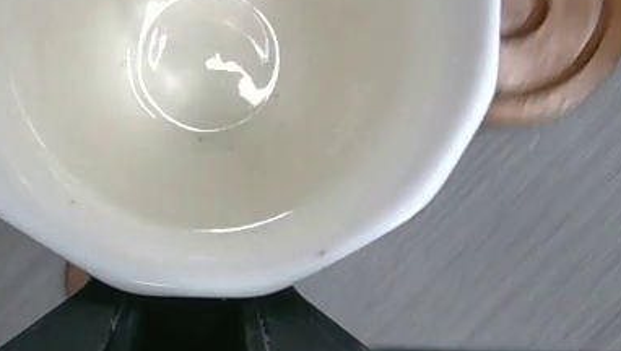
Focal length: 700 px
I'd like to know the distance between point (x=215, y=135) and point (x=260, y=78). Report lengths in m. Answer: 0.014 m
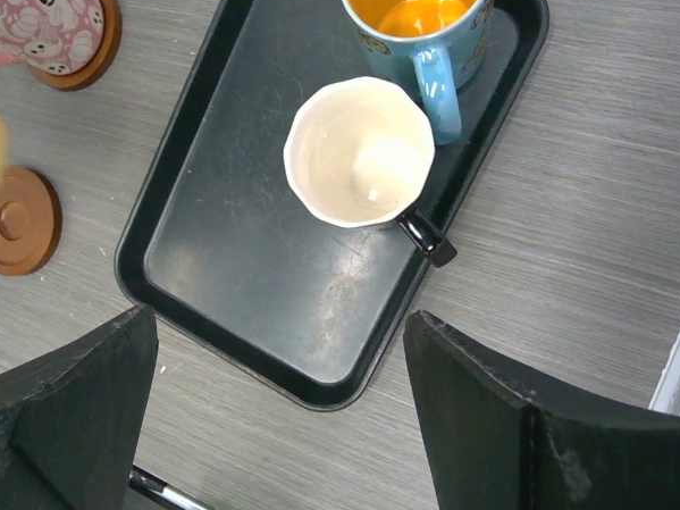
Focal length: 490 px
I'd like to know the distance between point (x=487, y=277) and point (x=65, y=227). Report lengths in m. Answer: 0.383 m
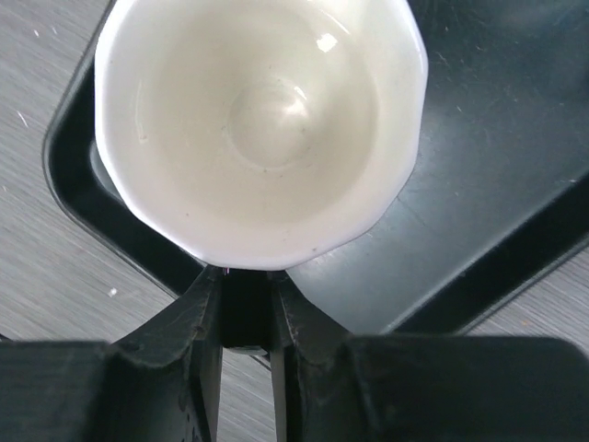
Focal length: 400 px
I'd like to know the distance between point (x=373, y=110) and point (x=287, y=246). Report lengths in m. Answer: 0.041 m
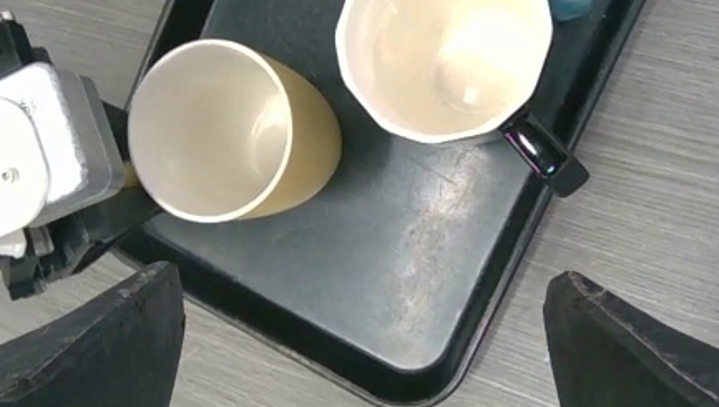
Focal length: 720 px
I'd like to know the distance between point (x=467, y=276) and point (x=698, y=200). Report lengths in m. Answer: 0.123 m
